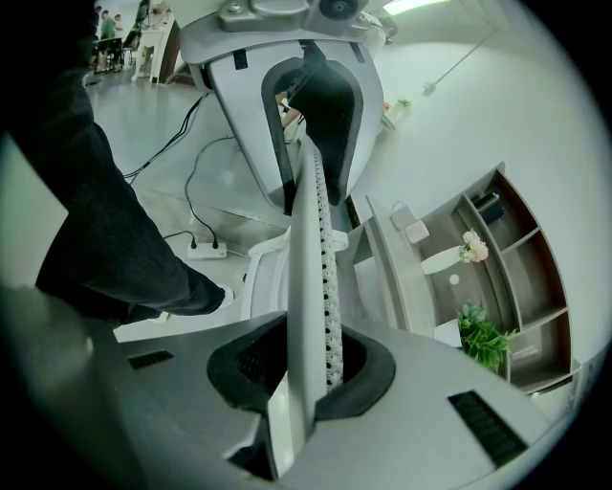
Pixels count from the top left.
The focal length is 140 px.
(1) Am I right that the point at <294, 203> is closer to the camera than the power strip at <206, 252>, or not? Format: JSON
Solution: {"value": true}
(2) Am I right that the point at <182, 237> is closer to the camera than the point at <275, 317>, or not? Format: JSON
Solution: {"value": false}
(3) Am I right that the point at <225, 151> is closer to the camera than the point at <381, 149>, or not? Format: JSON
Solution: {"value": true}
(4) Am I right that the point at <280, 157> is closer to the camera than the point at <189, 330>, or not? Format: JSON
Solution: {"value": true}
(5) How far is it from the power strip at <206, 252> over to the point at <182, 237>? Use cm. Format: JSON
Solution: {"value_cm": 17.9}
